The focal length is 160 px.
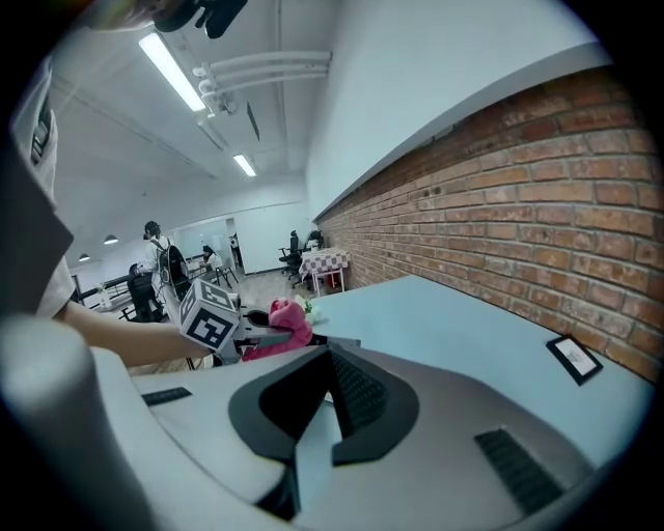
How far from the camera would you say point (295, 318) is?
0.906ft

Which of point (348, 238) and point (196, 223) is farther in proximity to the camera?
point (196, 223)

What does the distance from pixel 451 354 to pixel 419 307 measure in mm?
247

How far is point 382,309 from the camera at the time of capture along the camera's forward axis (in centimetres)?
58.5

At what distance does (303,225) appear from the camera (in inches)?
185.94

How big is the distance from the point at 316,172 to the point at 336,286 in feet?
6.74

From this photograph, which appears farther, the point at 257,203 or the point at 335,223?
the point at 257,203

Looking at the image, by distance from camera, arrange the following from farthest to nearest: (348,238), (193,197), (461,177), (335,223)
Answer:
(193,197), (335,223), (348,238), (461,177)

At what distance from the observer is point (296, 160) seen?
3718 millimetres

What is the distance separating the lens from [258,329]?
0.816ft

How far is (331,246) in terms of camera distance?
10.288 feet

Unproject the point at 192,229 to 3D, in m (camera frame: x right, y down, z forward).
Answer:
(-4.586, -1.140, 4.062)

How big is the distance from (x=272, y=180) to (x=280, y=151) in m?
1.18

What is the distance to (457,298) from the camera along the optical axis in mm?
529

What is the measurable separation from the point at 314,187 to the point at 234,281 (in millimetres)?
3503

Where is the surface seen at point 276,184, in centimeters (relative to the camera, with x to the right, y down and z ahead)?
(-169.5, -246.3, 432.6)

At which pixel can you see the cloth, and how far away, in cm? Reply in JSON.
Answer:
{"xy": [293, 318], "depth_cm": 27.4}

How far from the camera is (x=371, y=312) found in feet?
1.88
